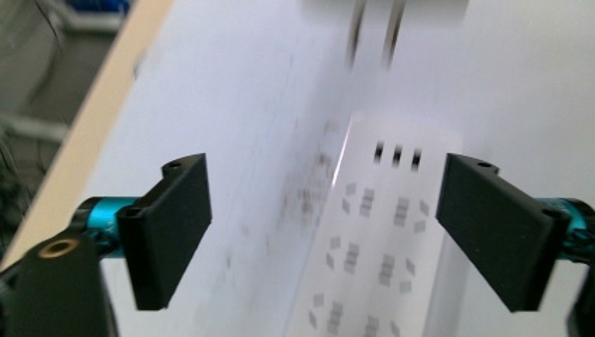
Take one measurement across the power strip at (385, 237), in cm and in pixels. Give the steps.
Physical size ≈ 8.6 cm
Edge pixels: (320, 223), (439, 249)
Size in the image = √((439 - 320)² + (249 - 223)²) = 122 px
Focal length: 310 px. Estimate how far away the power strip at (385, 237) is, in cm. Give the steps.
Depth = focal length × physical size / size in the image = 310 × 8.6 / 122 = 21.9 cm
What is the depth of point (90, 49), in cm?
136.5
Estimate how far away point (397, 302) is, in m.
0.204
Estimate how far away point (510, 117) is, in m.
0.257
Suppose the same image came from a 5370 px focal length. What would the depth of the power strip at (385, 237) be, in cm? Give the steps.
Depth = focal length × physical size / size in the image = 5370 × 8.6 / 122 = 378.5 cm
